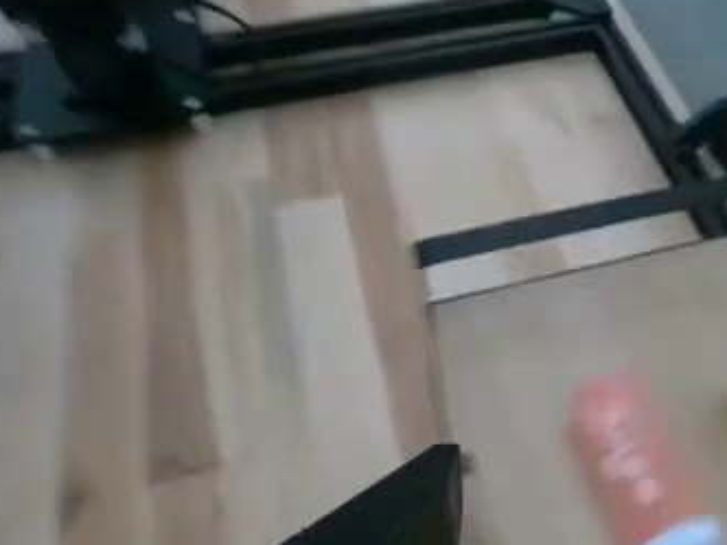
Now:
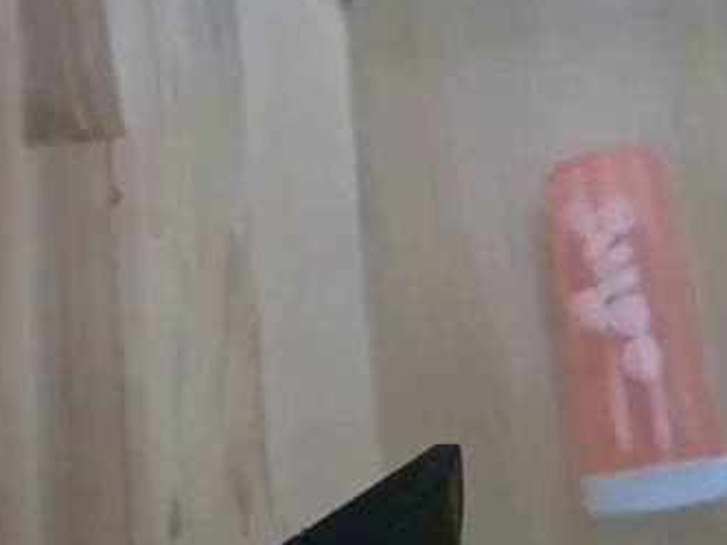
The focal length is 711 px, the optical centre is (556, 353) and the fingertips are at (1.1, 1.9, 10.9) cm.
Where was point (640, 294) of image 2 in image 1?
[638, 454]
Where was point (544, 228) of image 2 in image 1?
[574, 429]
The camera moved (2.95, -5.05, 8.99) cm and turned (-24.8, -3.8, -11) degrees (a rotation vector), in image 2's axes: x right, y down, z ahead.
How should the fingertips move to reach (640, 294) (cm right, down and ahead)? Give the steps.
Same point in image 1: (638, 454)
Lens distortion: small
With the camera's turn undone = (638, 454) rotated by (24.8, 3.8, 11) degrees = (699, 160)
Disparity in y = 160 − 294 = -134 px
Pixels from centre = 160 − 353 = -193 px
Depth = (focal length × move down − pixels from centre × move ahead) / disparity = (711 × (-5.05) − (-193) × 8.99) / (-134) = (-3590.55 − (-1735.07)) / (-134) = -1855.48 / (-134) = 13.8 cm
Right of the camera = (x − centre x) × depth / focal length = (640 − 556) × 13.8 / 711 = 1.6 cm
Down from the camera = (y − centre y) × depth / focal length = (294 − 353) × 13.8 / 711 = -1.1 cm
Offset = (right, down, depth) − fingertips = (1.6, -1.1, 13.8) − (1.1, 1.9, 10.9) = (0.5, -3.0, 2.9) cm
Is that point where the fingertips would close? no
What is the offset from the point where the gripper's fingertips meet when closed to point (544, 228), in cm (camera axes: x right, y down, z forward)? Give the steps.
Same point in image 1: (574, 429)
Lens distortion: small
With the camera's turn undone = (574, 429) rotated by (24.8, 3.8, 11) degrees = (639, 121)
Disparity in y = 121 − 228 = -107 px
Pixels from centre = 121 − 353 = -232 px
Depth = (focal length × move down − pixels from centre × move ahead) / disparity = (711 × (-5.05) − (-232) × 8.99) / (-107) = (-3590.55 − (-2085.68)) / (-107) = -1504.87 / (-107) = 14.1 cm
Right of the camera = (x − centre x) × depth / focal length = (544 − 556) × 14.1 / 711 = -0.2 cm
Down from the camera = (y − centre y) × depth / focal length = (228 − 353) × 14.1 / 711 = -2.5 cm
Offset = (right, down, depth) − fingertips = (-0.2, -2.5, 14.1) − (1.1, 1.9, 10.9) = (-1.3, -4.4, 3.2) cm
Is that point where the fingertips would close? no
